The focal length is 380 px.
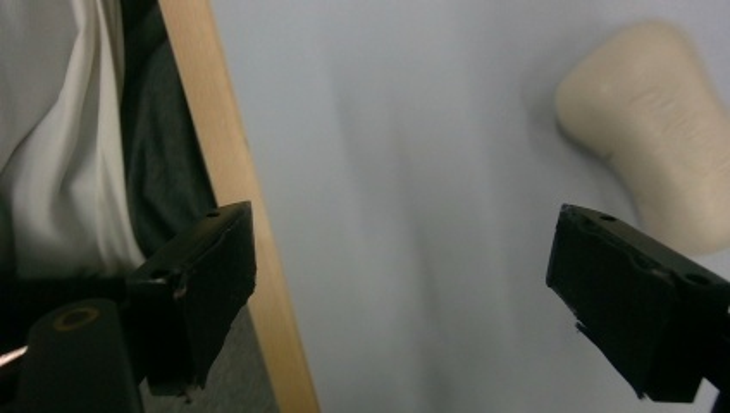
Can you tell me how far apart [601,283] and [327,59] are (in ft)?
0.463

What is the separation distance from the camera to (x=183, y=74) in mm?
180

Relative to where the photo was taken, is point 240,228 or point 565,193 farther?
point 565,193

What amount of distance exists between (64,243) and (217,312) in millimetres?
244

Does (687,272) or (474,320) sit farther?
(474,320)

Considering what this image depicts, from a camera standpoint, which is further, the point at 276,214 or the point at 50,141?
the point at 50,141

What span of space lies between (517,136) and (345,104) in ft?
0.260

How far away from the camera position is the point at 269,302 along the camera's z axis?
0.632ft

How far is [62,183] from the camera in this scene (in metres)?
0.242

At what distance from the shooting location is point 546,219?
0.172 metres

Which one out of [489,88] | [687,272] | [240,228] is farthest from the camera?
[489,88]

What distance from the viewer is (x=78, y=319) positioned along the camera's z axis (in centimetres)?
6.3

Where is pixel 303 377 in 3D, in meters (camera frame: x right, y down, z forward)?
(-0.032, 0.092, 0.199)

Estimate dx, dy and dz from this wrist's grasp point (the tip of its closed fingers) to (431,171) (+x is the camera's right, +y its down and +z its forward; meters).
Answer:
(0.022, -0.023, 0.061)

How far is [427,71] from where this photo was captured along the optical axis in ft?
0.546

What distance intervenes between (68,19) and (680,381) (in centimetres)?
30.3

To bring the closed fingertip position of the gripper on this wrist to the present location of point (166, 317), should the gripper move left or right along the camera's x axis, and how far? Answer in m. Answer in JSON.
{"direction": "left", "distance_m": 0.043}

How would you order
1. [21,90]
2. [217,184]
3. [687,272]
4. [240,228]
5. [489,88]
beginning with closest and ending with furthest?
1. [687,272]
2. [240,228]
3. [489,88]
4. [217,184]
5. [21,90]

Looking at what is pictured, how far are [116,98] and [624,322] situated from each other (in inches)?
10.81

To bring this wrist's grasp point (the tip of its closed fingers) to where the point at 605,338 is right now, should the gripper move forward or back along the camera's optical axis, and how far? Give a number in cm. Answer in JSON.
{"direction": "back", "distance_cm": 3.9}

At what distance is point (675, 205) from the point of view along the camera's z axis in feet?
0.455

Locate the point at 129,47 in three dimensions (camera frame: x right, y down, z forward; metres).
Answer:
(-0.145, -0.098, 0.229)

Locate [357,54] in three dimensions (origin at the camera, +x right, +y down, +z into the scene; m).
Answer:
(-0.003, -0.068, 0.168)

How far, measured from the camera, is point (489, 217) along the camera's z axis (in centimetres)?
17.4

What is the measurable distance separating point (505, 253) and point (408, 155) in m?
0.065

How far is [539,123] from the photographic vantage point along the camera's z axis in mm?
166

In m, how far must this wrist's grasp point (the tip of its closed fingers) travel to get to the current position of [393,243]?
0.069
